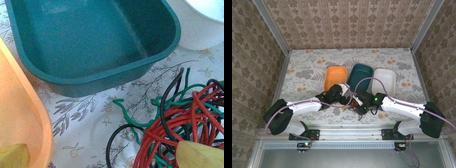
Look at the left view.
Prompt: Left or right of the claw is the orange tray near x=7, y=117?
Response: left

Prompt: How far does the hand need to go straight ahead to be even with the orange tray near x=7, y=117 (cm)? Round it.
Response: 7

